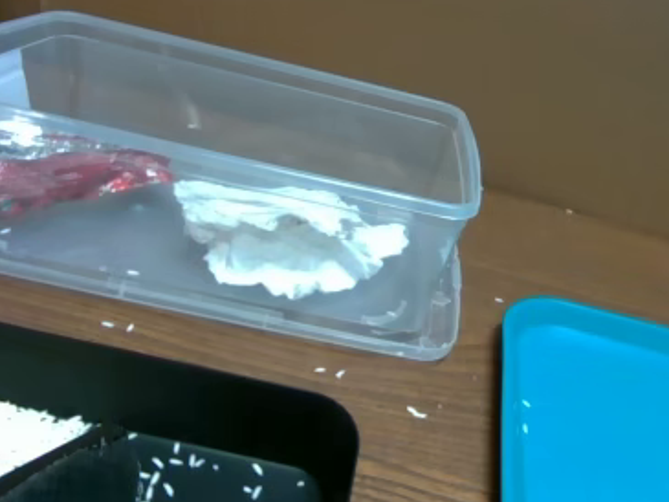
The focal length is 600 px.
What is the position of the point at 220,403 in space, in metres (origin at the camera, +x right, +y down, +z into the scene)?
(-0.049, 0.068, 0.274)

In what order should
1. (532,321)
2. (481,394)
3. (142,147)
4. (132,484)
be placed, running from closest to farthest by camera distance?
(132,484) < (142,147) < (481,394) < (532,321)

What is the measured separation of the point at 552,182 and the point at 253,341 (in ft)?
1.231

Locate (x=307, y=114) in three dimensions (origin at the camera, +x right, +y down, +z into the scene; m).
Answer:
(-0.020, -0.106, 0.472)

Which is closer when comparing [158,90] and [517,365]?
[517,365]

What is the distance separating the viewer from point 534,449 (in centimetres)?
31.0

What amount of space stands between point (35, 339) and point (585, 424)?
0.937ft

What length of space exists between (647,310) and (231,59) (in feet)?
1.246

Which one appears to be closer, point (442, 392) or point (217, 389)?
point (217, 389)

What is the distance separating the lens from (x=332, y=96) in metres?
0.460

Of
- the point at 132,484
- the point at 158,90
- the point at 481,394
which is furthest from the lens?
the point at 158,90

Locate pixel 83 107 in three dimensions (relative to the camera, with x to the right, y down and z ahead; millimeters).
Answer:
(-192, -112, 495)

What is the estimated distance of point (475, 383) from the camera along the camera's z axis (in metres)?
0.352

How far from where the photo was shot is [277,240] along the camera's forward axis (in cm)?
36.1

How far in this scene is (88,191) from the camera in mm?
349

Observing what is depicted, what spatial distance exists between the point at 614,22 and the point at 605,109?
0.258ft

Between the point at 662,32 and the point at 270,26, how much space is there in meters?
0.360

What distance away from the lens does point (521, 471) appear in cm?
29.5

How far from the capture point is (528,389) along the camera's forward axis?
34.9 cm

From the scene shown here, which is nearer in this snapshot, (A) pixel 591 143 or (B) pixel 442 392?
(B) pixel 442 392

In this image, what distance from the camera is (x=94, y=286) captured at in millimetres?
369

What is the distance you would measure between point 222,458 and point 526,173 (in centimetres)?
43.0

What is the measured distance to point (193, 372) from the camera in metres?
0.270
